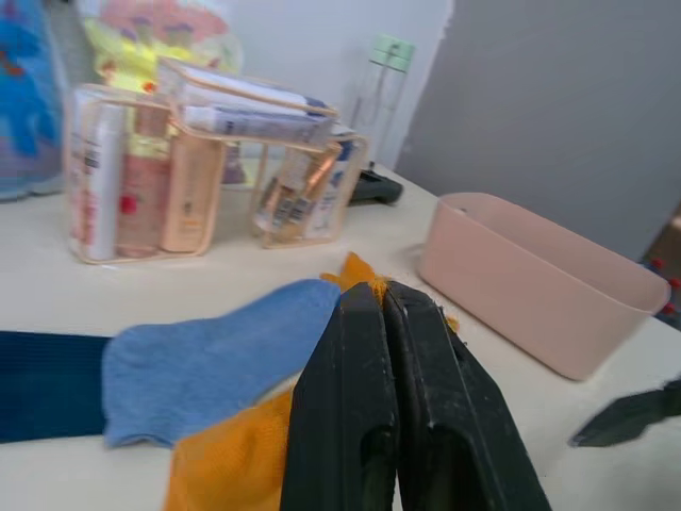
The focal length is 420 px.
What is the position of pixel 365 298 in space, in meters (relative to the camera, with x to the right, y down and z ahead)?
(0.005, 0.009, 0.084)

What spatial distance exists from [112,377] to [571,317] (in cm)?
38.0

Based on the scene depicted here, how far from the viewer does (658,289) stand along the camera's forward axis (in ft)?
1.432

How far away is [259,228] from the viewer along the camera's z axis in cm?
45.6

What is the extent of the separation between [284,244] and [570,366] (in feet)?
1.055

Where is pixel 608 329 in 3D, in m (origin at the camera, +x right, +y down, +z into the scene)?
(0.245, 0.070, 0.377)

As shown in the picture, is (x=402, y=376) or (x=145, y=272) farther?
(x=145, y=272)

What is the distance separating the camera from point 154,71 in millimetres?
508

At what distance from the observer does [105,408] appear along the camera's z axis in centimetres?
23.4

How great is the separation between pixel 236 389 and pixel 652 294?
433 millimetres

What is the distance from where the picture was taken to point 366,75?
714mm

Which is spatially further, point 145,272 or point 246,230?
point 246,230

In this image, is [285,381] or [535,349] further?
[535,349]

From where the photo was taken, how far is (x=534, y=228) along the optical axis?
0.550 m

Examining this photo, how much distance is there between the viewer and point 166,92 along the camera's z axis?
329 millimetres

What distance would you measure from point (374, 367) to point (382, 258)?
0.468 m

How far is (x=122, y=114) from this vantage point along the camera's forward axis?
0.320 meters

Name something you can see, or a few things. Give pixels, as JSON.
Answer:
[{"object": "sock", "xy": [229, 458]}]
